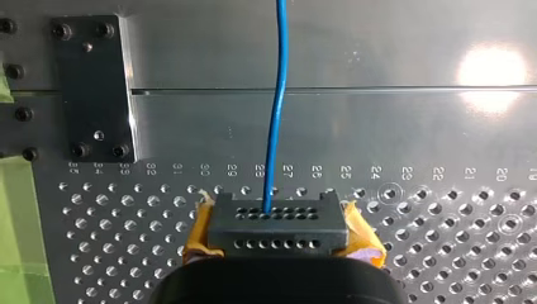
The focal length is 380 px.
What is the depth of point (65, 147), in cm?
28.1
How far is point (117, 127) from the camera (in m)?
0.268
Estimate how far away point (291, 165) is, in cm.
26.5
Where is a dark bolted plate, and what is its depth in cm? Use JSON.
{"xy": [95, 89], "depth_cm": 26.3}
